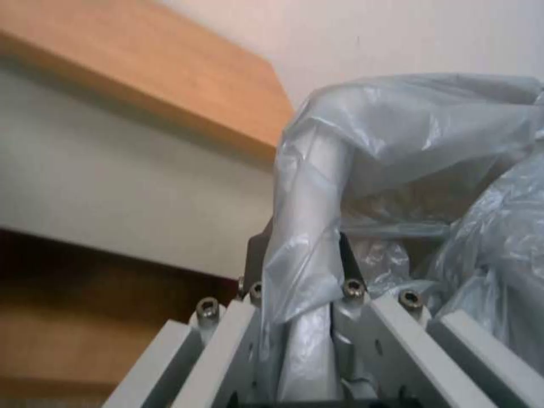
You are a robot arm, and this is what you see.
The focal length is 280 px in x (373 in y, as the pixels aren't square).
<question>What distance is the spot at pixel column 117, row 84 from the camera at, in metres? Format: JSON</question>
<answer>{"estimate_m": 0.240}</answer>
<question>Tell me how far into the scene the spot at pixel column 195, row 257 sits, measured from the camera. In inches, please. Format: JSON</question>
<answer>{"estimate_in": 14.2}</answer>
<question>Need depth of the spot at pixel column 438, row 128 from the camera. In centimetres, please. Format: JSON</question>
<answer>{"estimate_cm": 13.4}</answer>
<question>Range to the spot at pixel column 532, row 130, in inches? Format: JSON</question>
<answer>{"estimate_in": 5.7}</answer>
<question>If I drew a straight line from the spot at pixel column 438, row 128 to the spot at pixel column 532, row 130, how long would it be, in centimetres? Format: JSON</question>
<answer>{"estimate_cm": 5.7}</answer>
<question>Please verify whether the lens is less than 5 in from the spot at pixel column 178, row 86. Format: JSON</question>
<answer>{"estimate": false}</answer>
